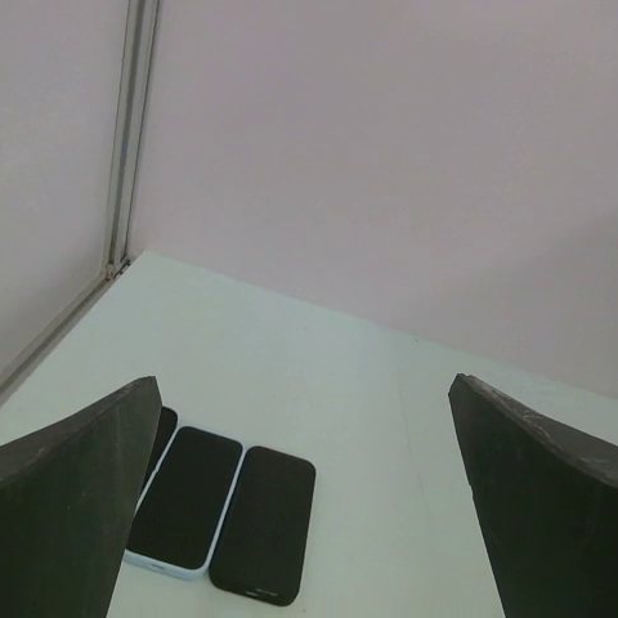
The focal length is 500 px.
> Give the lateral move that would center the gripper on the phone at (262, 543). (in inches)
1.6 inches to the left, approximately.
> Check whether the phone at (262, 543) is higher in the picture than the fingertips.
No.
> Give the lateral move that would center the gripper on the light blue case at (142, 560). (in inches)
5.2 inches to the left, approximately.
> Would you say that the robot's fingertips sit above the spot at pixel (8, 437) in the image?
Yes.
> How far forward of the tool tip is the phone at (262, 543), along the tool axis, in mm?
42 millimetres.
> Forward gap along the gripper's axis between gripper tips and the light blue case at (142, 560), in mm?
Around 20 millimetres to go.
